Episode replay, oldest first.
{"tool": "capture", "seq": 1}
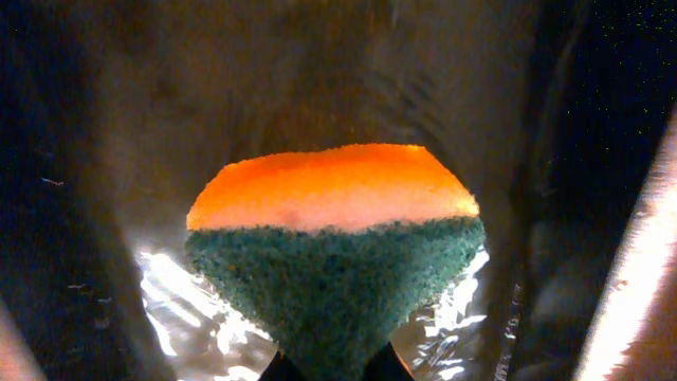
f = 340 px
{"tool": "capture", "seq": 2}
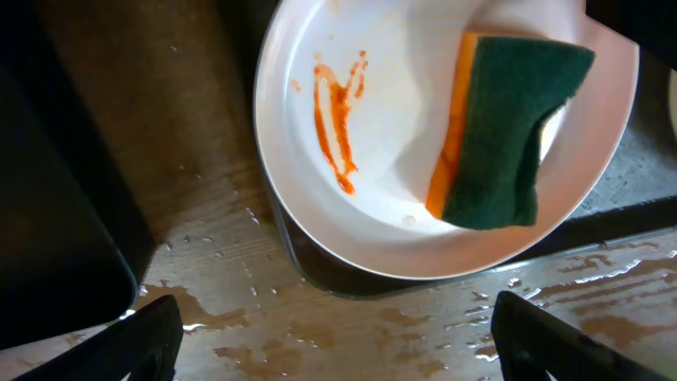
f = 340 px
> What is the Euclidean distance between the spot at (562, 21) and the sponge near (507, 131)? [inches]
2.6 inches
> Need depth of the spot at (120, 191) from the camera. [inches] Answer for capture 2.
7.3 inches
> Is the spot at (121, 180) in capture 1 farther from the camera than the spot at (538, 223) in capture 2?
No
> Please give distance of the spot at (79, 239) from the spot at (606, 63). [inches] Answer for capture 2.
12.4 inches
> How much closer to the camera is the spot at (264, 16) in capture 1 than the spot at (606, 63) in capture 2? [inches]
3.0 inches
